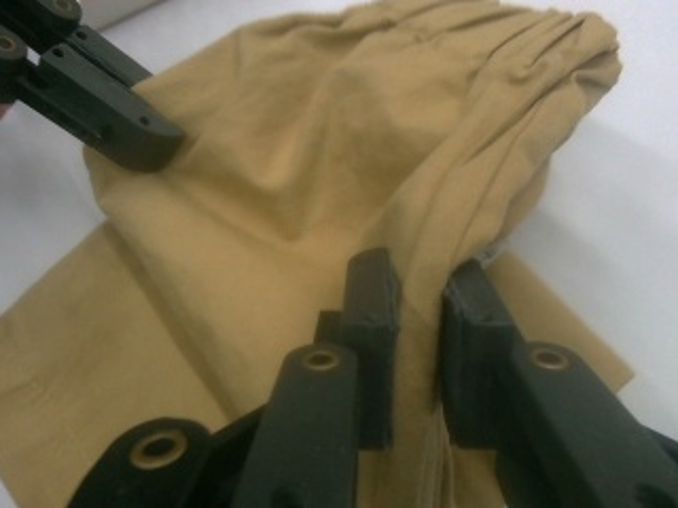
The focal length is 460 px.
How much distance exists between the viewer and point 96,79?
0.140m

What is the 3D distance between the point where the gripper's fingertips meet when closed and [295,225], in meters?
0.037

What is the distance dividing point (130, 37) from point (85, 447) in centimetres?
21.7

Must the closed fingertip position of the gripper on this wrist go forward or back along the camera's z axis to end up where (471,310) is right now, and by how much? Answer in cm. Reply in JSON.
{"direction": "back", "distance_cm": 3.5}

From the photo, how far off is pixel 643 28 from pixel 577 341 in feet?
0.582

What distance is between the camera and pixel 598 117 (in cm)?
19.3

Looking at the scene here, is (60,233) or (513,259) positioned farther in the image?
(60,233)

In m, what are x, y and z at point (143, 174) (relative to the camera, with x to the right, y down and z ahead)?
(-0.063, -0.026, 0.152)

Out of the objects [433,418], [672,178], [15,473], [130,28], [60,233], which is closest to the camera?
[433,418]

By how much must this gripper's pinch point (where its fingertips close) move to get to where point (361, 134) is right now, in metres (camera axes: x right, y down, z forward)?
(-0.010, -0.041, 0.014)

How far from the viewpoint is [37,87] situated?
0.135 metres

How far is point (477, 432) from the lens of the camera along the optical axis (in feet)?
0.246

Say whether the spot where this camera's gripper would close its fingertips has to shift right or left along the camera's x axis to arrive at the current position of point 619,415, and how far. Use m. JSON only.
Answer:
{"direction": "right", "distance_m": 0.020}

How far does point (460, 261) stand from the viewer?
0.092 meters

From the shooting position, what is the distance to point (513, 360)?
0.226 ft

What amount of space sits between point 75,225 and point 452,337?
179 mm

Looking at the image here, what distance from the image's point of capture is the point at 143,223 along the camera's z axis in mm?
143

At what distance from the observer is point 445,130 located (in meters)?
0.112

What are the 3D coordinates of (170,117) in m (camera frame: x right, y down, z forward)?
(-0.051, -0.042, 0.143)

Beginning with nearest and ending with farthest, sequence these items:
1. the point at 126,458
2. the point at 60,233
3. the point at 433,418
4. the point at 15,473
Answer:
the point at 126,458 → the point at 433,418 → the point at 15,473 → the point at 60,233

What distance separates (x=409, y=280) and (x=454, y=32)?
0.307 feet

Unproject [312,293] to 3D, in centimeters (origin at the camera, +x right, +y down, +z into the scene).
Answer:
(-0.6, 1.0, 11.7)

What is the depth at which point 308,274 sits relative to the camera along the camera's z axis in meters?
0.122

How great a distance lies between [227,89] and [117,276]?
78mm

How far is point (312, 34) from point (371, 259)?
0.087 m

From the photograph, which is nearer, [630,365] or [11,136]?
[630,365]

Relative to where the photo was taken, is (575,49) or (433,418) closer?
(433,418)
